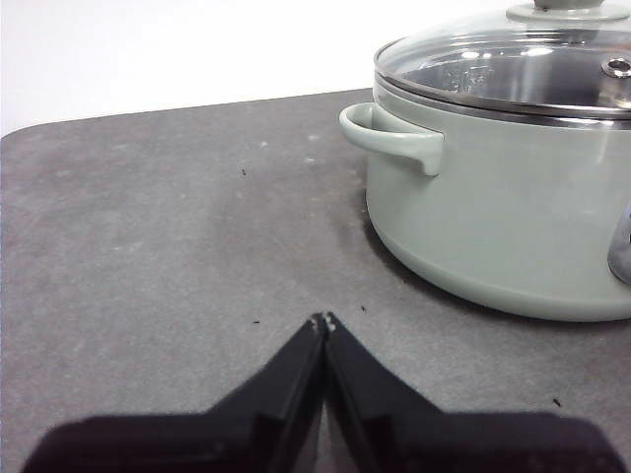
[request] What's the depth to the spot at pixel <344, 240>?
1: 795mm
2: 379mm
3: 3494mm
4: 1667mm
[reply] 2: 379mm
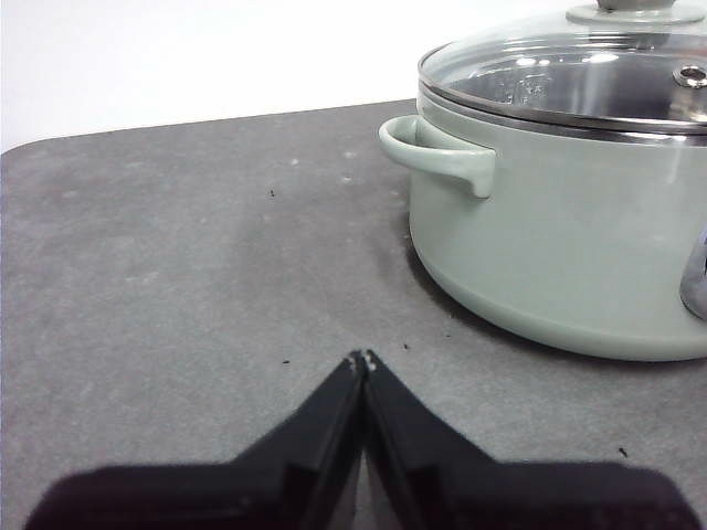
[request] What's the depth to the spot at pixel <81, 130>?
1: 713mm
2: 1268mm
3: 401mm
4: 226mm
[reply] 1: 713mm
